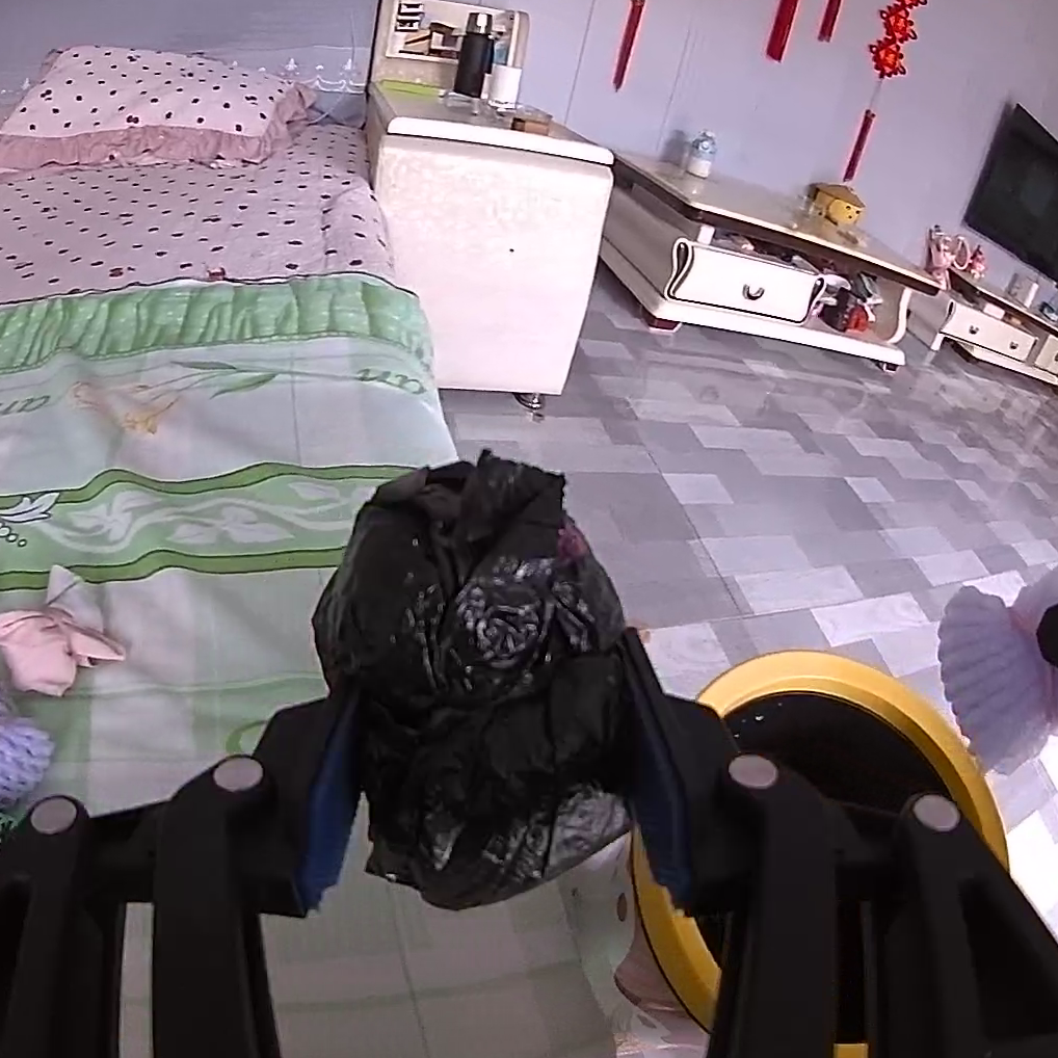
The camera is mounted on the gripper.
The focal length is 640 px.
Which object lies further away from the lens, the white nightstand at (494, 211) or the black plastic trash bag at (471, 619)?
white nightstand

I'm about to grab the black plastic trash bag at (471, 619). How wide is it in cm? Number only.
4.3

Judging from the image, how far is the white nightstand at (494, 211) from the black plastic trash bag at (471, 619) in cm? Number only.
116.6

